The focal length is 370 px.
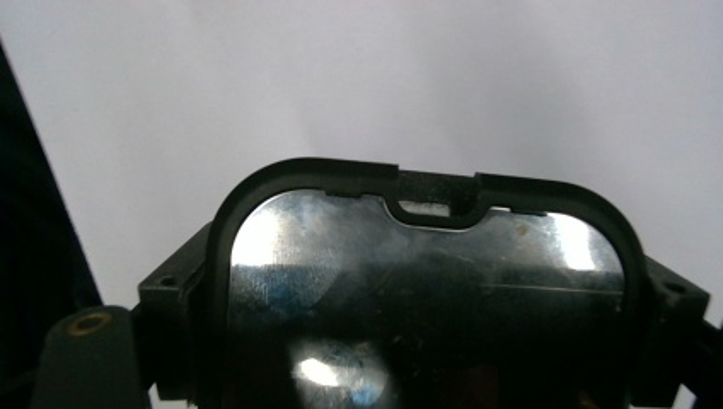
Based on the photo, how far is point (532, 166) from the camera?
166mm

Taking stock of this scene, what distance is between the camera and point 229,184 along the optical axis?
171mm

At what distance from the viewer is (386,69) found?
0.172 meters

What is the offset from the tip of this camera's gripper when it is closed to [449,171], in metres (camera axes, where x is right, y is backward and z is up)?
(0.031, -0.055, 0.024)

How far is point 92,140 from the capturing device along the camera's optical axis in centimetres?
17.5

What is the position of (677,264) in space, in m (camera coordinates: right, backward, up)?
(0.139, -0.160, -0.026)

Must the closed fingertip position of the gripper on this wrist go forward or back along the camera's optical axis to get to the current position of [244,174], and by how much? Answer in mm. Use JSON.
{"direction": "forward", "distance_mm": 58}

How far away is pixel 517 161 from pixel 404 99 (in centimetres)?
5.8

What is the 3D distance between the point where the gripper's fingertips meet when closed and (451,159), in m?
0.070

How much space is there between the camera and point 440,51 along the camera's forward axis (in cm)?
17.1

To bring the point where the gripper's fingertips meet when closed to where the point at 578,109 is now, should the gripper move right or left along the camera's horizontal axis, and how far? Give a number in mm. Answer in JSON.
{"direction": "right", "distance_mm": 90}

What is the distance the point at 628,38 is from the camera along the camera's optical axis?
168mm

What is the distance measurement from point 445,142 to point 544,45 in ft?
0.213

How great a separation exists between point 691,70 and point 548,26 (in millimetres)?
66

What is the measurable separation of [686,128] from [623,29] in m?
0.053

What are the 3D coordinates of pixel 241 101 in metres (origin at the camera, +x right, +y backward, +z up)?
(-0.056, -0.173, 0.049)

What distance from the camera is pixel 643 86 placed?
167mm

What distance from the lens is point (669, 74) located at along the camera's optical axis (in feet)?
0.546

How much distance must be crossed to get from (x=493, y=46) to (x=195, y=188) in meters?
0.153

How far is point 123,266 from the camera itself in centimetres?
17.0

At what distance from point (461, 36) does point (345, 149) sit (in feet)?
0.247

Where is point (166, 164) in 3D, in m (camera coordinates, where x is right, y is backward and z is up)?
(-0.091, -0.172, 0.019)
